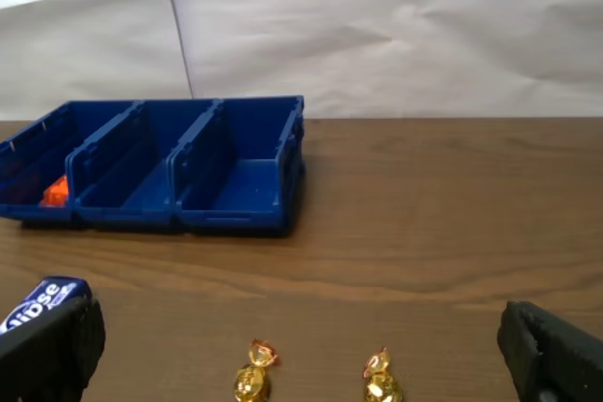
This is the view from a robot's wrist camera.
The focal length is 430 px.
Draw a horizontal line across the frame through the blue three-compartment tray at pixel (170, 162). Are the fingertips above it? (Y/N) N
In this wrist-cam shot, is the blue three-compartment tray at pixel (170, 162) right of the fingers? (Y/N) N
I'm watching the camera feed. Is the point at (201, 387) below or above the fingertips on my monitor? below
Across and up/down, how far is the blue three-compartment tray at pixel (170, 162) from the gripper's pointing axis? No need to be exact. 12 centimetres to the left / 9 centimetres down
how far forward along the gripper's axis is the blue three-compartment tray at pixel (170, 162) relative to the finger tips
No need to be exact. 25 centimetres
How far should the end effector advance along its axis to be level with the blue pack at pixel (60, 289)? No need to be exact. 16 centimetres
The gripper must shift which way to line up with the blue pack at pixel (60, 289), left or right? left
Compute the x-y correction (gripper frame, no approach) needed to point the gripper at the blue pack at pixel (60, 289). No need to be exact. 19 centimetres to the left / 15 centimetres down
